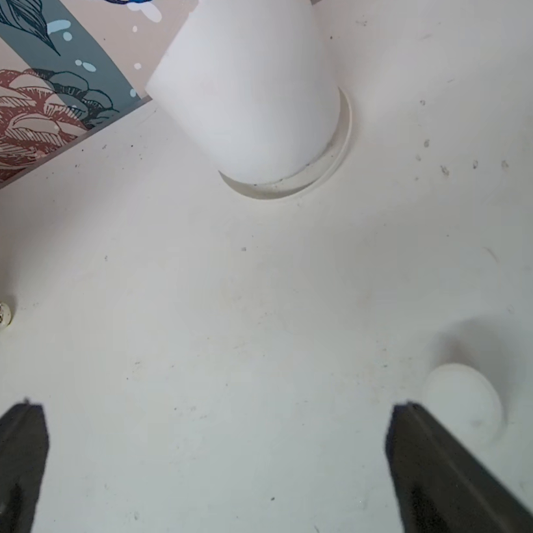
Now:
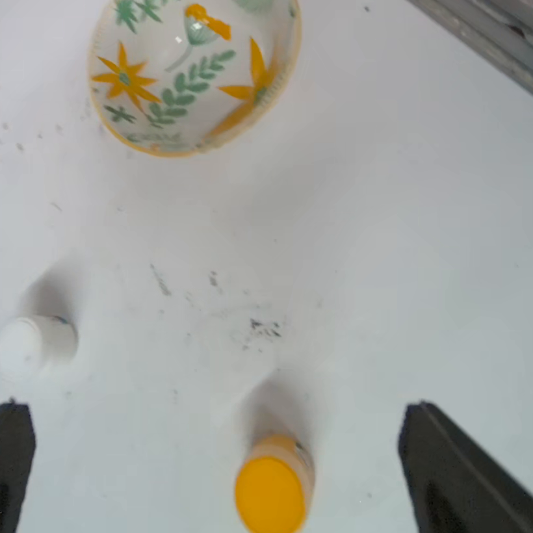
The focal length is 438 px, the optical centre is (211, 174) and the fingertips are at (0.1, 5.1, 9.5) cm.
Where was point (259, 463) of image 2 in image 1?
out of view
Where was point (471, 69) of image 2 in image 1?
out of view
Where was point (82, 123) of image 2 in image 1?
out of view
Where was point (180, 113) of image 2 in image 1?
out of view
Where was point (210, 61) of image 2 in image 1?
out of view
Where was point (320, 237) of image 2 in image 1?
out of view
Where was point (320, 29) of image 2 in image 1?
out of view
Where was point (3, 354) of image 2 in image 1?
[436, 402]
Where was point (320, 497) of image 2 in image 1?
out of view
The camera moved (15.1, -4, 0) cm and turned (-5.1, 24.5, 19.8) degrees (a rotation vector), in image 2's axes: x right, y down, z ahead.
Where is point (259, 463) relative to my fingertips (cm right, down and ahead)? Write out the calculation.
Same point in image 1: out of view, so can't triangulate
Depth by eye ≈ 19.4 cm
Right of the camera ≈ 2.1 cm
Down from the camera ≈ 12.0 cm
From the fingertips = (right, down, depth) - fingertips = (2.1, 12.0, 19.4) - (0.1, 5.1, 9.5) = (2.0, 6.9, 9.9) cm
Between the fingers? no
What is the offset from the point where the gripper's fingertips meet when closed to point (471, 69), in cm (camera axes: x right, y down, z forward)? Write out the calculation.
Same point in image 1: out of view, so can't triangulate
Depth by eye ≈ 24.6 cm
Right of the camera ≈ 14.6 cm
Down from the camera ≈ -5.5 cm
From the fingertips = (right, down, depth) - fingertips = (14.6, -5.5, 24.6) - (0.1, 5.1, 9.5) = (14.5, -10.6, 15.1) cm
Between the fingers? no
